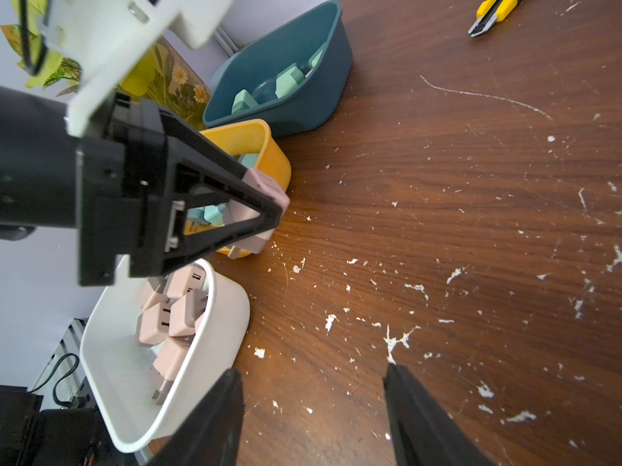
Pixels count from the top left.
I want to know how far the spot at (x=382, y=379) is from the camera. From the viewpoint of this photo, the spot at (x=382, y=379) is 0.198 m away.
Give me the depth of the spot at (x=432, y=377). The camera sees the spot at (x=432, y=377) at a depth of 0.182 m.
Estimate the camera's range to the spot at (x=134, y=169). The camera sees the spot at (x=134, y=169) at a depth of 0.114 m.
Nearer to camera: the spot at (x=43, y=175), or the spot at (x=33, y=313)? Comparing the spot at (x=43, y=175) and the spot at (x=33, y=313), the smaller distance from the camera belongs to the spot at (x=43, y=175).
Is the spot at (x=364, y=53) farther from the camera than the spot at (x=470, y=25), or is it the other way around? Between the spot at (x=364, y=53) and the spot at (x=470, y=25), the one lying at greater depth is the spot at (x=364, y=53).
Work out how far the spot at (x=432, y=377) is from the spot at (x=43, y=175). The distance separating the spot at (x=432, y=377) and the spot at (x=43, y=175) is roughly 0.242 m.
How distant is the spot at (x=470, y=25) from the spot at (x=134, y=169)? In the real scene, the spot at (x=134, y=169) and the spot at (x=470, y=25) are separated by 0.389 m, point to point.
